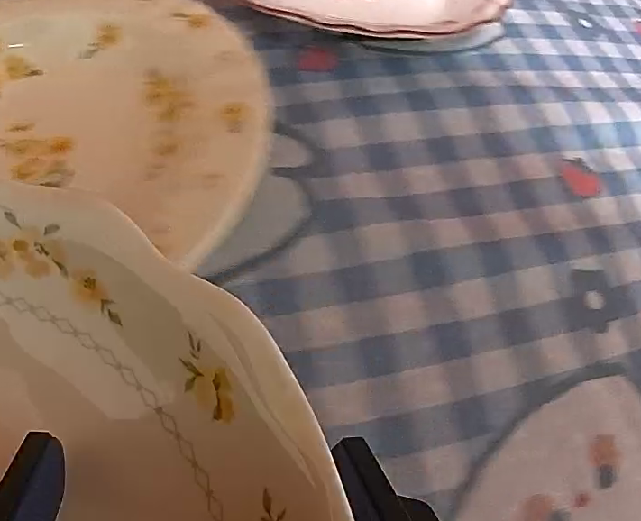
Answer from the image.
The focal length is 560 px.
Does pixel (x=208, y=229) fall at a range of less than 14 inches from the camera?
yes
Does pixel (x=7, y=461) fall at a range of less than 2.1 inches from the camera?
no
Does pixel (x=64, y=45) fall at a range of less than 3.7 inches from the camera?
no
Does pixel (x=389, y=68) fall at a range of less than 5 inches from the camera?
no
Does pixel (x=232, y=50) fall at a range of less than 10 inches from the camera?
yes
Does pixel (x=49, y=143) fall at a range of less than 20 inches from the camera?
yes
